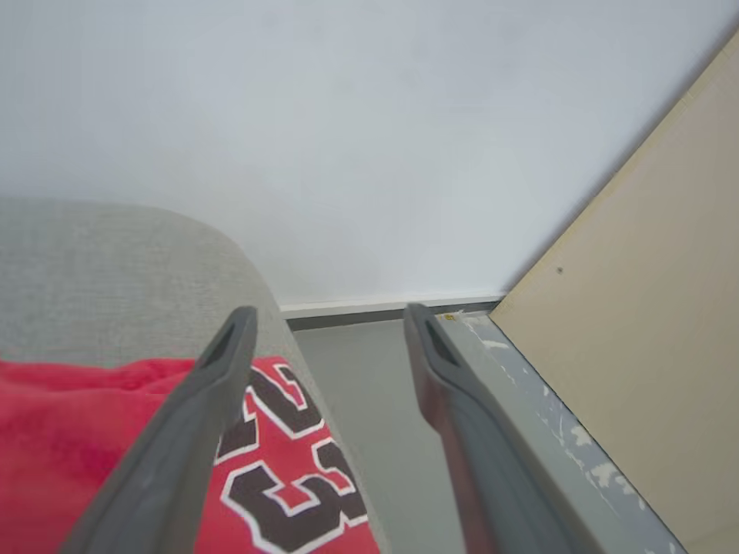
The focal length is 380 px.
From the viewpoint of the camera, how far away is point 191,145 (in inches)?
14.66

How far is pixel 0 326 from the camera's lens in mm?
149

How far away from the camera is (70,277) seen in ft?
0.611

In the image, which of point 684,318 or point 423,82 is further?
point 684,318

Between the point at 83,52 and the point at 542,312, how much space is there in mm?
860

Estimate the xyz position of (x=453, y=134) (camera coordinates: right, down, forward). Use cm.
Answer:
(10.3, -17.8, 49.4)

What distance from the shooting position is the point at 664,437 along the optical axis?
2.169 feet

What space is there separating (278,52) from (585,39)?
37.4 cm

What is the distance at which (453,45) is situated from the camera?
0.415m

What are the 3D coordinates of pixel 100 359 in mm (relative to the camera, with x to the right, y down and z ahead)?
(-123, 38, 161)

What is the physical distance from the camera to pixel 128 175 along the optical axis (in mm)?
365

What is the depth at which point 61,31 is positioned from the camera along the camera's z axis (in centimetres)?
27.6

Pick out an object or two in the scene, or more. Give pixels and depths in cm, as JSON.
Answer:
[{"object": "white wall", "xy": [312, 115], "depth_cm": 40.6}, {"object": "beige board", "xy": [697, 308], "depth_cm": 63.5}]

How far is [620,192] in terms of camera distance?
737 millimetres

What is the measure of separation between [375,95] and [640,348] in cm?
64.4

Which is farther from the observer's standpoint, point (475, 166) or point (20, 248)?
point (475, 166)

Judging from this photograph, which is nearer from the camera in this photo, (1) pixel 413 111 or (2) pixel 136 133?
(2) pixel 136 133

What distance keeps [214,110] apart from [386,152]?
7.93 inches
